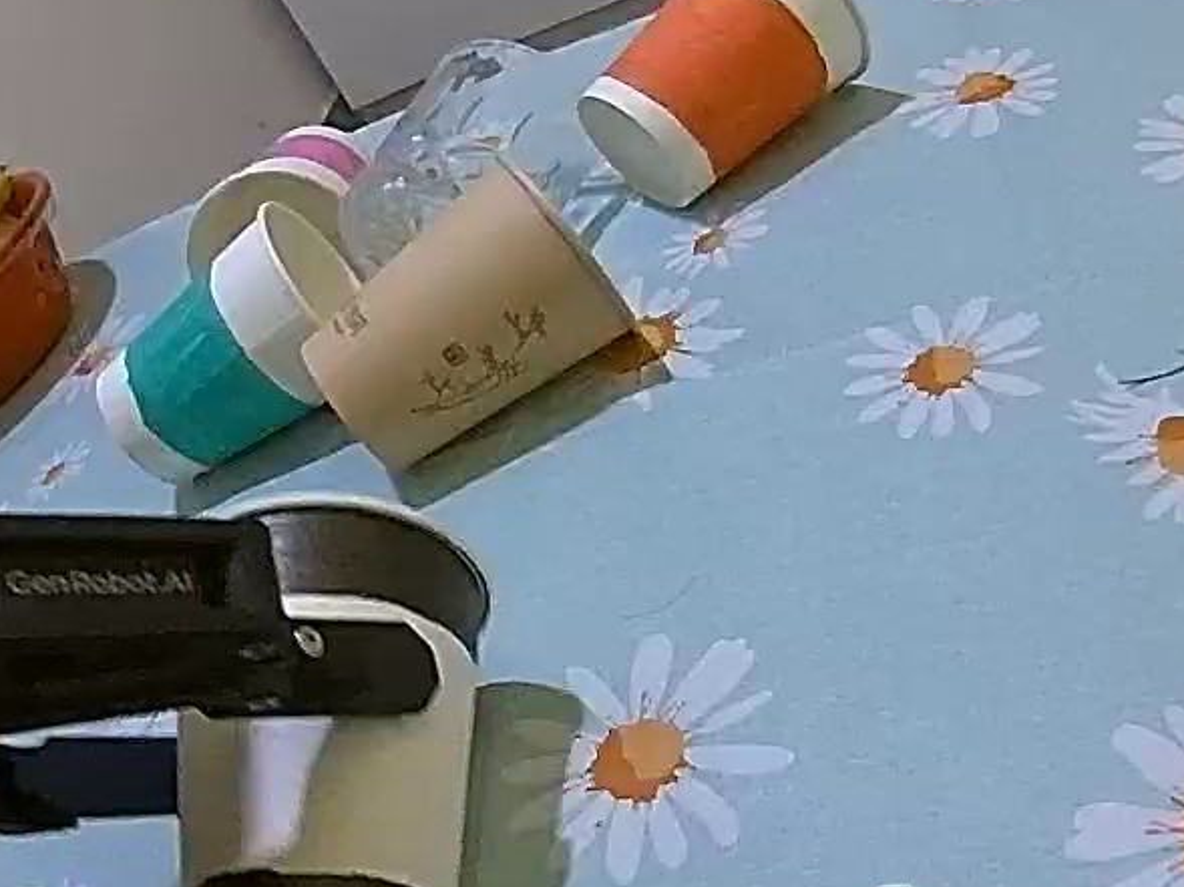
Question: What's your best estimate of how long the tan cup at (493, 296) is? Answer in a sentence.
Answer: The estimate for the length of the tan cup at (493, 296) is 86 mm.

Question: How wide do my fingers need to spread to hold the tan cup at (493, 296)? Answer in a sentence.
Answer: The width of the tan cup at (493, 296) is 55 mm.

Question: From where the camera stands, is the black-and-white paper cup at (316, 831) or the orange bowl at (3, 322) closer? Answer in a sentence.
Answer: Between the black-and-white paper cup at (316, 831) and the orange bowl at (3, 322), the one more in the foreground is the black-and-white paper cup.

